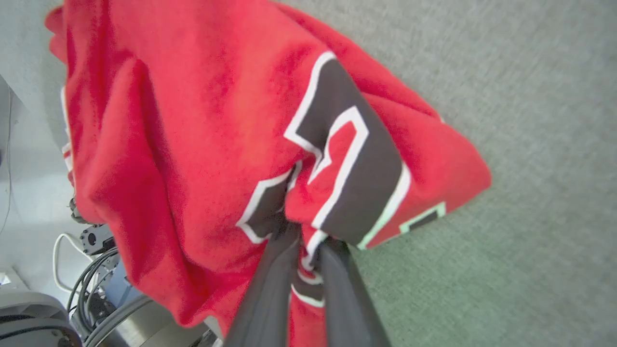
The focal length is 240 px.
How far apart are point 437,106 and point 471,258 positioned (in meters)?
0.064

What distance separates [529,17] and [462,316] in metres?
0.124

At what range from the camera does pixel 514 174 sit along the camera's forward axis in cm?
8.9

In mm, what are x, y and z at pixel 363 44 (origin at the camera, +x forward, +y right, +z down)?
(104, 25, -56)

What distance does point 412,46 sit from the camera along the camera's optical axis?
98mm

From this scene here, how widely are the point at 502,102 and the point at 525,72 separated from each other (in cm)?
1.4

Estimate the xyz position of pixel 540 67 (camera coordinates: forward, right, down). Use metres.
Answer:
(0.086, 0.089, -0.040)

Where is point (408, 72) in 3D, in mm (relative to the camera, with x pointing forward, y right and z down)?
(99, 42, -42)

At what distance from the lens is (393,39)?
101 millimetres

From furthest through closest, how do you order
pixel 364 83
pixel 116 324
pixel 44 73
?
pixel 116 324, pixel 44 73, pixel 364 83

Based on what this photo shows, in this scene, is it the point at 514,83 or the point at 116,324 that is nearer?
the point at 514,83

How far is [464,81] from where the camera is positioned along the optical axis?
93 millimetres

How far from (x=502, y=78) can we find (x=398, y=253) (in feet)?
0.269

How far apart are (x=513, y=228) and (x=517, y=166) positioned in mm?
24

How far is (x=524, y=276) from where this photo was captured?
0.090 meters

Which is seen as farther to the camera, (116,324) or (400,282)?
(116,324)

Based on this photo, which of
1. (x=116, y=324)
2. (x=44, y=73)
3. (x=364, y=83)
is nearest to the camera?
(x=364, y=83)

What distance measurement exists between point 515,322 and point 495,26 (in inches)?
4.71

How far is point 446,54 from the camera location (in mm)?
95

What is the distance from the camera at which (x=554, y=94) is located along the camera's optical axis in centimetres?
8.5

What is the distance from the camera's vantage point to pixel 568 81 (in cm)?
8.4

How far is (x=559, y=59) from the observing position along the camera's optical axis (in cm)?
8.4
